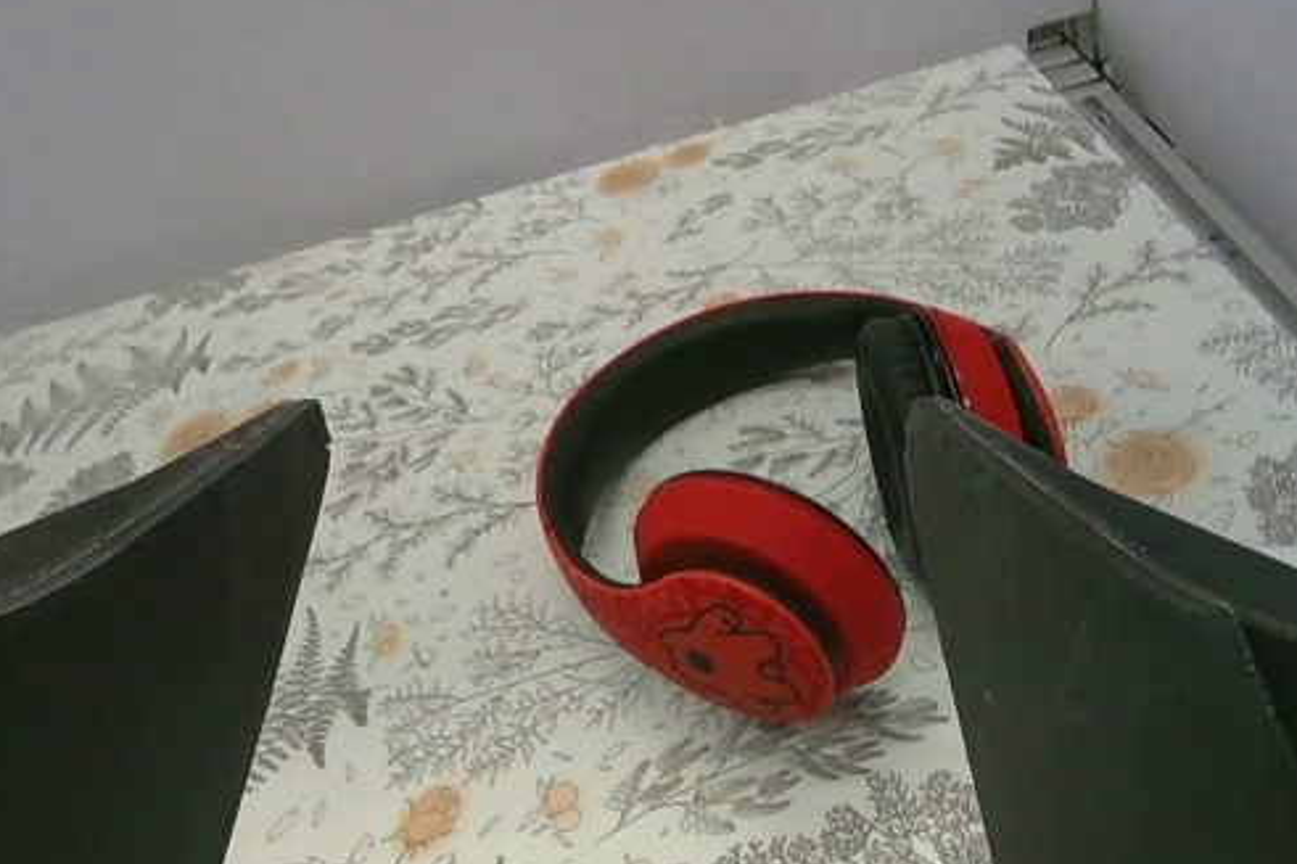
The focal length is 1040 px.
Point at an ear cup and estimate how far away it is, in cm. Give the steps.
Position in the image: (740, 527)
Opposite edges: (651, 497), (901, 639)
Size in the image = √((901 - 651)² + (639 - 497)²) = 288 px
Physical size ≈ 8.2 cm
Depth = focal length · physical size / size in the image = 1040 · 8.2 / 288 = 29.6 cm
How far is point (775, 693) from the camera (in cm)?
29.4
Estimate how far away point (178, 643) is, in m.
0.101
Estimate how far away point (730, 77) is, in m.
0.667
